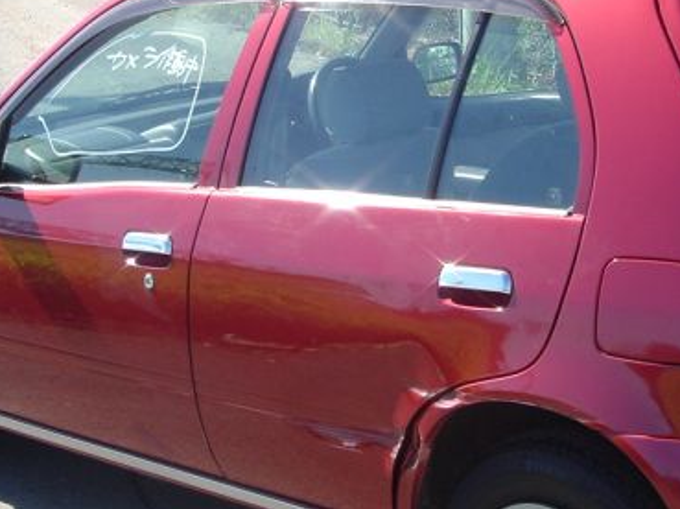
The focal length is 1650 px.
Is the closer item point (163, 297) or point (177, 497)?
point (163, 297)

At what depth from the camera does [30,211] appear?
4.75 metres

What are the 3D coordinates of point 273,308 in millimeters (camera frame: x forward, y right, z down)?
(4000, -158, 130)

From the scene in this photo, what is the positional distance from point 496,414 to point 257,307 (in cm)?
72

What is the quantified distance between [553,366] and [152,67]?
82.7 inches

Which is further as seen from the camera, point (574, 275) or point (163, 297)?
point (163, 297)

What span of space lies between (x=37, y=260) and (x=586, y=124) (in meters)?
1.86

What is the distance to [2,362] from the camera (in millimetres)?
4952

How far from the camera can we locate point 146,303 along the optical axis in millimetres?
4349

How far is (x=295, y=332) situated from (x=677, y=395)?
106 cm

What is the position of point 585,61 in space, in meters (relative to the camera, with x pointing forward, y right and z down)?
(3.50, 0.52, -0.41)

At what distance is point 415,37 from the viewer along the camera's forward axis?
404cm

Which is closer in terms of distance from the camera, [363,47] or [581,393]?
[581,393]

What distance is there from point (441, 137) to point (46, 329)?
146 cm

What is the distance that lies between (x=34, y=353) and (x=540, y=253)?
6.21ft

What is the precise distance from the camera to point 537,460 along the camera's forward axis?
352cm

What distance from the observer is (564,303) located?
3.38m

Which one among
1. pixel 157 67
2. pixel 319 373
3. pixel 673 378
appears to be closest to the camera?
pixel 673 378

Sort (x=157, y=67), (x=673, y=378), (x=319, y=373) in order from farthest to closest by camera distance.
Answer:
(x=157, y=67)
(x=319, y=373)
(x=673, y=378)

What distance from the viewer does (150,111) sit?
4922mm

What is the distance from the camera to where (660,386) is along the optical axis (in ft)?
10.7

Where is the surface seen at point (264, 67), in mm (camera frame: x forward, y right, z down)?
(4203, -191, -475)

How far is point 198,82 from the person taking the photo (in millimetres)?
4716
